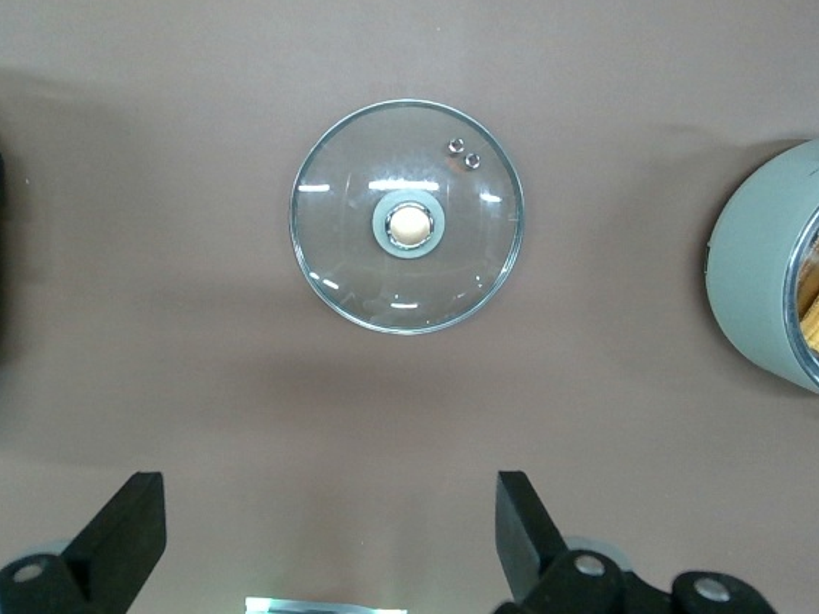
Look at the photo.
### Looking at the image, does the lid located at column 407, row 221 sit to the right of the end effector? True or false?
True

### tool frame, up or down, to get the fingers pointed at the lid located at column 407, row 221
Up

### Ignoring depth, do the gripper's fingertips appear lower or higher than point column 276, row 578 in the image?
Higher

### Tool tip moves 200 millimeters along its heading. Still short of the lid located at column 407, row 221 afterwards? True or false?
True

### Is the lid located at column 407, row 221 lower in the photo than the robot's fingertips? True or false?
False

